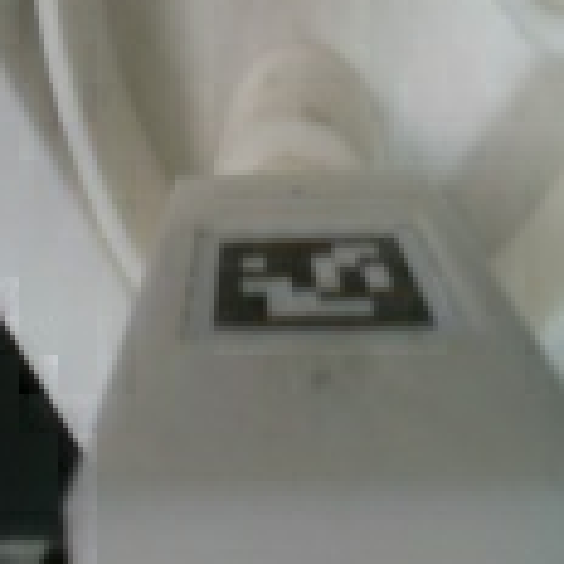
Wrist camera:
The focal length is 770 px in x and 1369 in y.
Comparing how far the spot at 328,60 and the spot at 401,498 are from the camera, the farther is the spot at 328,60.
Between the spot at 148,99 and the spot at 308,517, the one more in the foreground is the spot at 308,517.
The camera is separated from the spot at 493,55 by 13.7 cm.
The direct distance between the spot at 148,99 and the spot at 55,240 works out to 2.3 cm.
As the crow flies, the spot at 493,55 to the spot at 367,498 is 8.6 cm.
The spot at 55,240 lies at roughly 13.2 cm from the camera.
